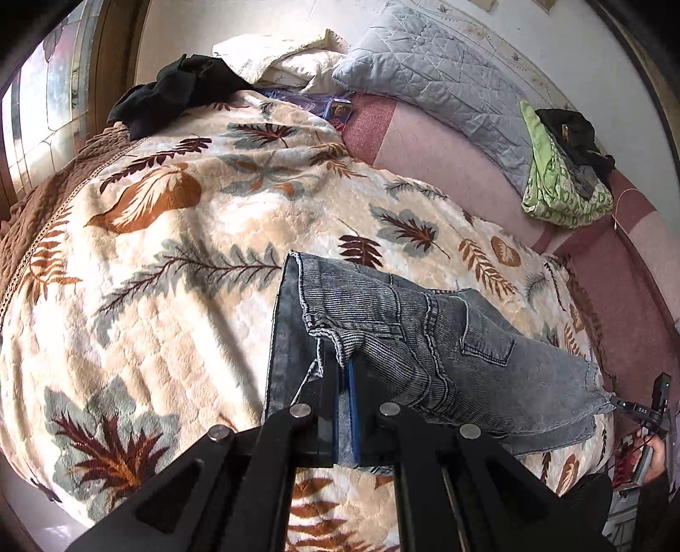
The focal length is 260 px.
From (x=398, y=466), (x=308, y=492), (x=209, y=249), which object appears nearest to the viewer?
(x=398, y=466)

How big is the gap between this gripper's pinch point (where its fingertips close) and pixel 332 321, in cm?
2.0

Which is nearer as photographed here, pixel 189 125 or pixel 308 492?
pixel 308 492

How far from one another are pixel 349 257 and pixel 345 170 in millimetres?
258

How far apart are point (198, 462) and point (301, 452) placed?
30 mm

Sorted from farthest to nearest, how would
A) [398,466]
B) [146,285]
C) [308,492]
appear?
[146,285] → [308,492] → [398,466]

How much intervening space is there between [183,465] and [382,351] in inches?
4.01

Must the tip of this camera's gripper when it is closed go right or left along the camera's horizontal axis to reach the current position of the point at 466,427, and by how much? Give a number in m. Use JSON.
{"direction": "right", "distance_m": 0.039}

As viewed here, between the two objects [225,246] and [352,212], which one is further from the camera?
[352,212]

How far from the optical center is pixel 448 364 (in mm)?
137

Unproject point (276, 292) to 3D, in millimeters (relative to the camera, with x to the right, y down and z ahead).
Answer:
(-61, 1, 248)

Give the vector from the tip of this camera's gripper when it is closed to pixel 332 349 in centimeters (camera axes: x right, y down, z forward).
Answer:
(-0.3, -0.8, -1.5)

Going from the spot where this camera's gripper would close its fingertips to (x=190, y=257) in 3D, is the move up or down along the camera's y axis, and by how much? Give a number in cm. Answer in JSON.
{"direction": "up", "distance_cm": 6.7}

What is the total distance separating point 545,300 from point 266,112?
81.3 cm

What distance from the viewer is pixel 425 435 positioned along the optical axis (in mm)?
65

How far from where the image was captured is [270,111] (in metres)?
0.47

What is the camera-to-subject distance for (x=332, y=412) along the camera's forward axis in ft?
0.26

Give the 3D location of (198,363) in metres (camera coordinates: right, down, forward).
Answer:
(-0.110, 0.057, 0.178)

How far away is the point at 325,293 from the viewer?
140mm

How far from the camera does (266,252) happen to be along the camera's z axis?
270mm

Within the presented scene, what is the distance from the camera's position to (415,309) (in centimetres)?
14.9

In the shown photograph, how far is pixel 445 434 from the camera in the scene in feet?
0.22

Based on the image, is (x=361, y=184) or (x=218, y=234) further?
(x=361, y=184)

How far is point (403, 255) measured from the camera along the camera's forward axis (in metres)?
0.36

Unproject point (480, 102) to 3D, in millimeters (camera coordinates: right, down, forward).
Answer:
(350, -469, 444)

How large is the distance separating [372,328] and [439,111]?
628 millimetres

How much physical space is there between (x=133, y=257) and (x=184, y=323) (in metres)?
0.10
